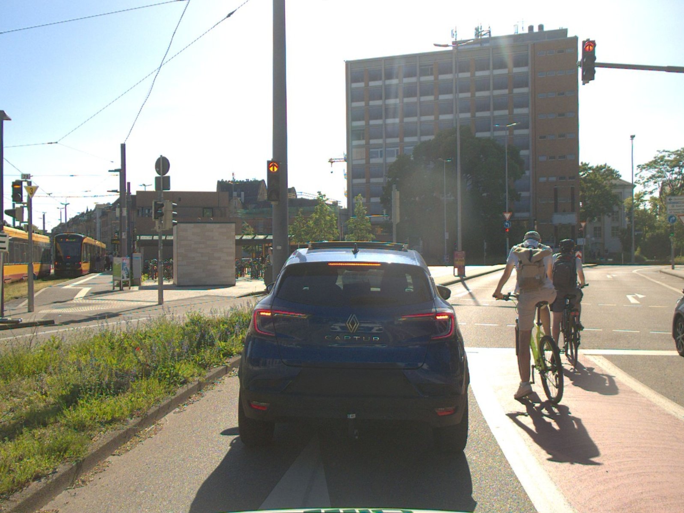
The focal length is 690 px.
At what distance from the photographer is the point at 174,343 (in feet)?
30.0

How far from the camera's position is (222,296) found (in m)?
25.4

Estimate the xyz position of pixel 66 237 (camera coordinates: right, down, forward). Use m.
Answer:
(-21.75, -1.39, 53.82)

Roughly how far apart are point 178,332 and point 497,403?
4.46 m

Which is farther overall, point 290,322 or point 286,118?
point 286,118

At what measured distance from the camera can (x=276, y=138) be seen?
46.6ft

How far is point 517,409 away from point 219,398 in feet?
10.1

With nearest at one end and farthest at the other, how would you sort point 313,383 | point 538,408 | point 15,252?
1. point 313,383
2. point 538,408
3. point 15,252

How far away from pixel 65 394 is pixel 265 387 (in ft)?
7.85

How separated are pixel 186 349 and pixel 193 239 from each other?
23.4 metres

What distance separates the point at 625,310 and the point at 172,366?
14.4 meters

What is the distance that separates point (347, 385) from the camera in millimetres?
5061

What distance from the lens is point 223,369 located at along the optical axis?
850cm

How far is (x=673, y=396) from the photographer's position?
7756 millimetres

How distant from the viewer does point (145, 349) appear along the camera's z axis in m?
8.52

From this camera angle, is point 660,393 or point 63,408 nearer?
point 63,408

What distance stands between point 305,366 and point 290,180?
980 centimetres

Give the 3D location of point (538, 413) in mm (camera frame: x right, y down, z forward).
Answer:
(2095, 1598, 7444)

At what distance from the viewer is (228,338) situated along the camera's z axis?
10.2 meters

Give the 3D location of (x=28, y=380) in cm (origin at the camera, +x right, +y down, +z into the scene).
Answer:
(-319, 120, 693)

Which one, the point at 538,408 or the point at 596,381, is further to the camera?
the point at 596,381

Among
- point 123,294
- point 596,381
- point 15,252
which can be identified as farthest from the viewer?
point 123,294

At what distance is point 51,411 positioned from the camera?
587 centimetres
